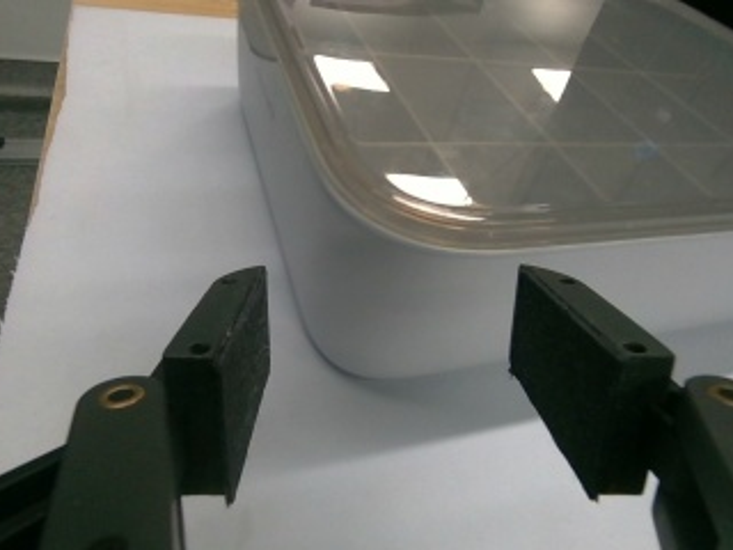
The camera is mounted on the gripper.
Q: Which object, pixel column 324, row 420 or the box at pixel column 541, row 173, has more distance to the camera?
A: The box at pixel column 541, row 173.
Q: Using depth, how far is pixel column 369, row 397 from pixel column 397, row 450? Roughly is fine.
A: 2 cm.
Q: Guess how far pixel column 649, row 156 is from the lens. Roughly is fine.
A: 24 cm.
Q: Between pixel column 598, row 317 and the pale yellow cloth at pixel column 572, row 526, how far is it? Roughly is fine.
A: Not in frame.
